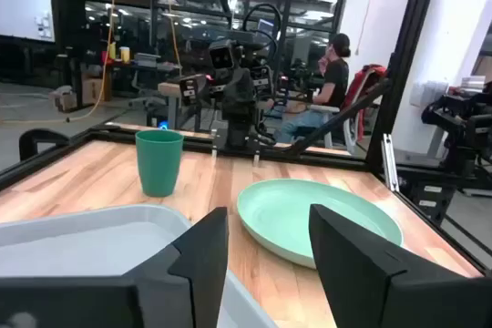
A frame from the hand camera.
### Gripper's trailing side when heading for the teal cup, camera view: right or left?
right

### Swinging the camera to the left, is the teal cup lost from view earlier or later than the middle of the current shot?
later

